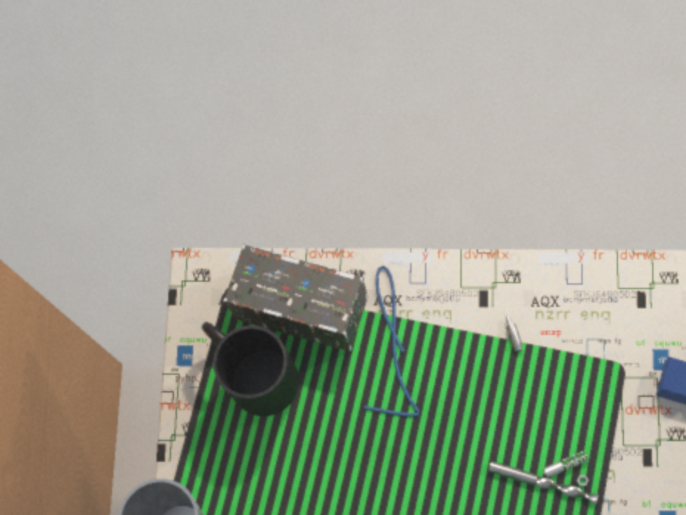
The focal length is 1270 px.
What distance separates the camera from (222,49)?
210.7cm

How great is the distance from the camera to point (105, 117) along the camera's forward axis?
208.8 cm

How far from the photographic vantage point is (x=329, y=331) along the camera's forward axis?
1227mm

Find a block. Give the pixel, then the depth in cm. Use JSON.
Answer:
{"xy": [679, 381], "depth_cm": 122.3}

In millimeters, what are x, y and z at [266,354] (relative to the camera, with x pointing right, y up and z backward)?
(-78, -99, -1296)

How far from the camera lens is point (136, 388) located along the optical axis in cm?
194.8

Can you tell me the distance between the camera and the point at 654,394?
1.26 m

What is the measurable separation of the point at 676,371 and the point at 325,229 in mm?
864

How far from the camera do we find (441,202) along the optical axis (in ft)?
6.55

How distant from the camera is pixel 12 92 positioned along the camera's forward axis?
2.12m

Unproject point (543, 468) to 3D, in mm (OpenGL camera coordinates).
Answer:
(197, -207, -1235)

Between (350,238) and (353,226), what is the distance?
2.0 cm

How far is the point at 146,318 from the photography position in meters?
1.98
